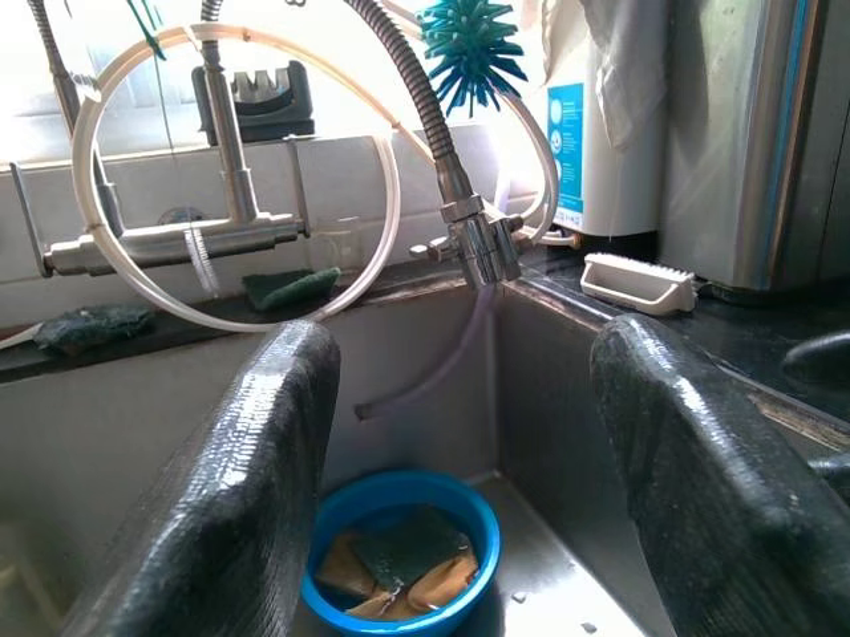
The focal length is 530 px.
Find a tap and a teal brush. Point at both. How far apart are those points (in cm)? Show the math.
Tap: at (472, 246), depth ≈ 29.2 cm
Teal brush: at (472, 45), depth ≈ 29.0 cm
Difference across the image ≈ 11.1 cm
Depth difference = 29.2 - 29.0 = 0.2 cm
Total distance = √(difference across the image² + depth difference²) = √(11.1² + 0.2²) = 11.1 cm
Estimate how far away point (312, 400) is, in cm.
8.0
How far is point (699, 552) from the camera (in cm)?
6.5
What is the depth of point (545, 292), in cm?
39.7
